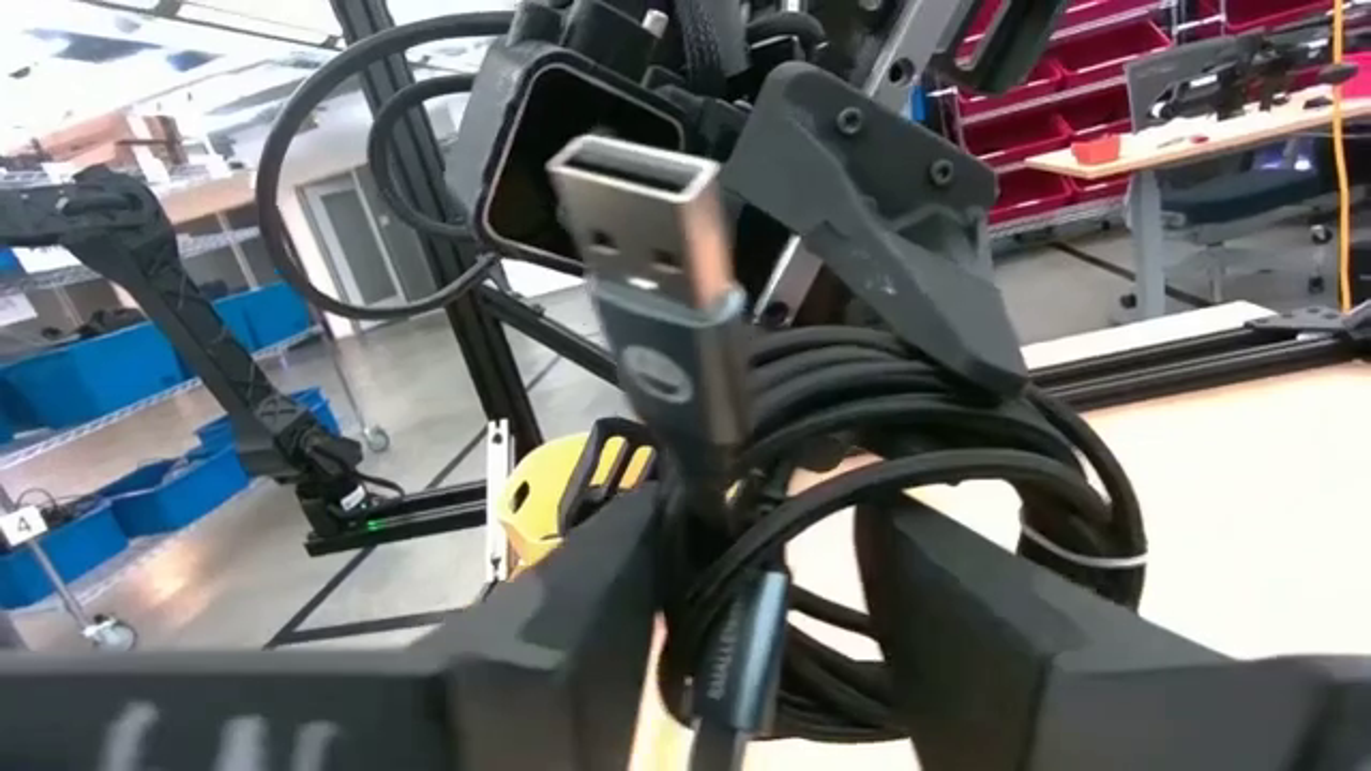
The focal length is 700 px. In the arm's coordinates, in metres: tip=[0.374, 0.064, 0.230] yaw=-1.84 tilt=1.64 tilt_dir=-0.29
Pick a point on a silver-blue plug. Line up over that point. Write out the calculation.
Silver-blue plug: at (641, 279)
Going straight down, the gripper lands: below the picture
Error right in the picture ≈ -0.003 m
Error up in the picture ≈ -0.027 m, after correcting for the viewing angle (in raw pixels, the point is above the landing spot)
Picture right, in the arm's axes = (cos(yaw), sin(yaw)) = (cos(-1.84), sin(-1.84)) = (-0.266, -0.964)
Picture up, in the arm's axes = (-sin(yaw), cos(yaw)) = (0.964, -0.266)
Move = error right × picture right + error up × picture up = -0.003 × (-0.266, -0.964) + (-0.027) × (0.964, -0.266) = (-0.025, 0.010) m
New position = tip + move = (0.374, 0.064) + (-0.025, 0.010) = (0.349, 0.074) m
Length of the move = √((-0.025)² + 0.010²) = 0.027 m
Lined up before the move (within 0.02 m)? 0.027 ≥ 0.02, so no
